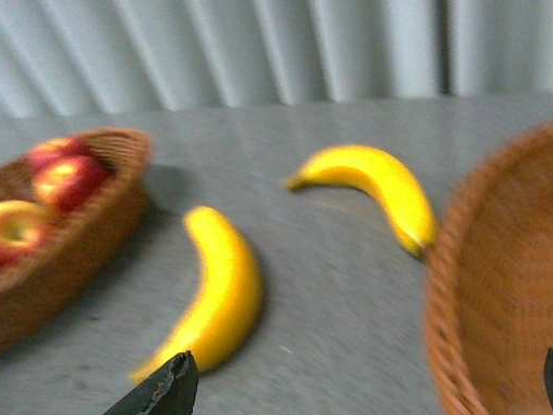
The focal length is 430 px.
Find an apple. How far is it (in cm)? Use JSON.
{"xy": [69, 180], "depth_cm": 41.3}
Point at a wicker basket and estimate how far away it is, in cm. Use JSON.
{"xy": [536, 270], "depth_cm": 28.3}
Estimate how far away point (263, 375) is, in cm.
28.2
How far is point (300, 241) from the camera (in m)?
0.379
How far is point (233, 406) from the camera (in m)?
0.268
